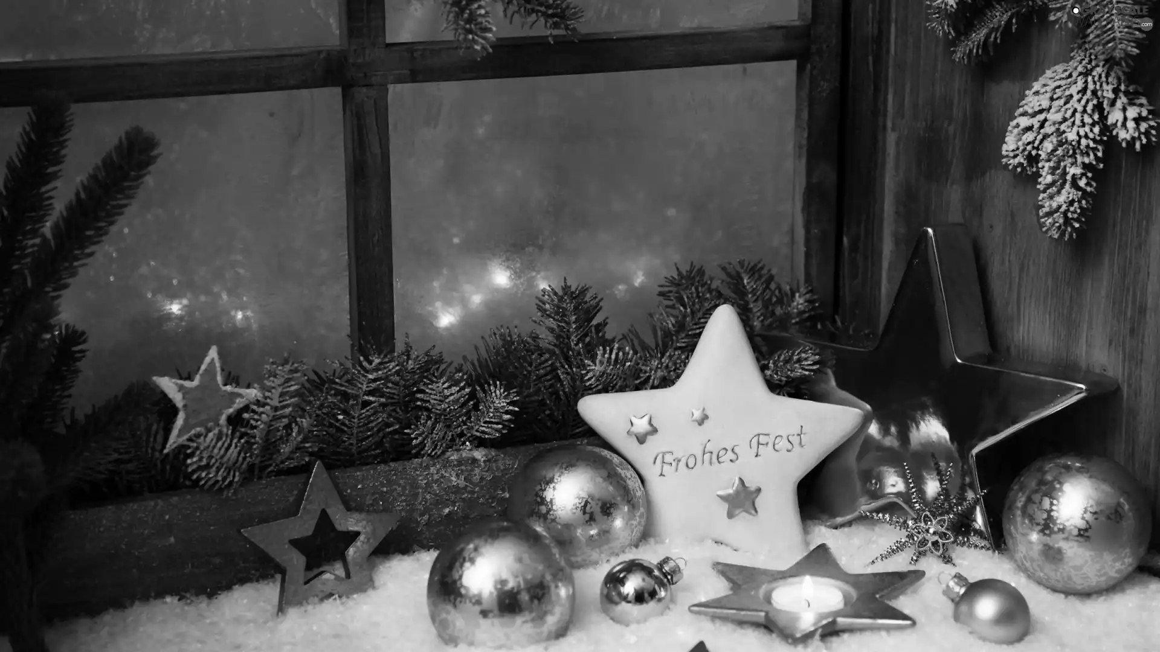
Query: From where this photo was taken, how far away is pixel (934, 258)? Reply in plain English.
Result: I'd say 111.3cm.
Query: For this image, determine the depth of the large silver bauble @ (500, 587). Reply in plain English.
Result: Maybe 95.2cm.
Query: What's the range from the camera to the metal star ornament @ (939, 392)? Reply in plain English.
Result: It's 110.8cm away.
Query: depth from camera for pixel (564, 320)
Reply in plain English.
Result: 112.4cm.
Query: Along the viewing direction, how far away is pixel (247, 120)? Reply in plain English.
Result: 109.4cm.
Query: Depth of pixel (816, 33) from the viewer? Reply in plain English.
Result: About 119.1cm from the camera.
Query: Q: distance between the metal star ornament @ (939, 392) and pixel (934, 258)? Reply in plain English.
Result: It's about 8.6cm.
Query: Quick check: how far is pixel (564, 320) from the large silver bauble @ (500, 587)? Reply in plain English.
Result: It comes to 22.8cm.
